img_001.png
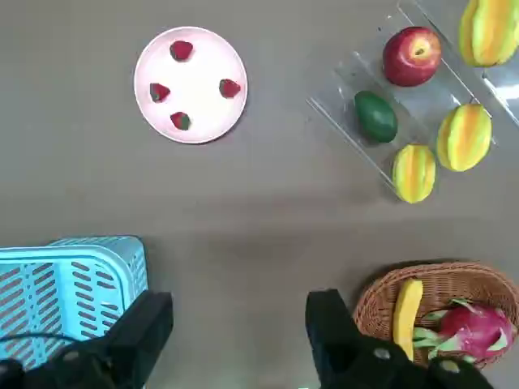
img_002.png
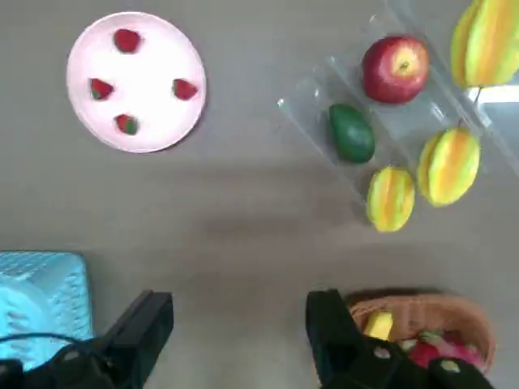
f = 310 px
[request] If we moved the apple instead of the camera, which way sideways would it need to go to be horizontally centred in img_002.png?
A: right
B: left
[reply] B
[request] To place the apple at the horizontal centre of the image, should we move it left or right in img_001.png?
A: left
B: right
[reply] A
